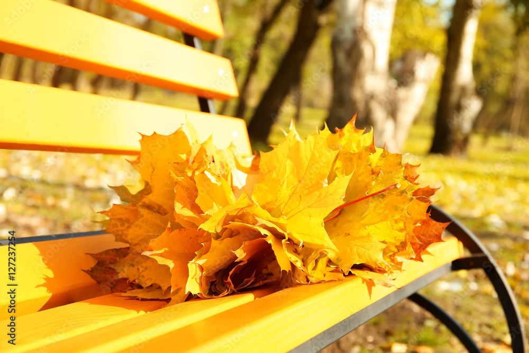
At what distance from the camera does the bouquet of maple leaves @ 264,216 appear in m?
0.722
At what distance from the camera does pixel 27,25 appear in m?
0.903
At what distance from the camera does pixel 359,182 appear in m?
0.755
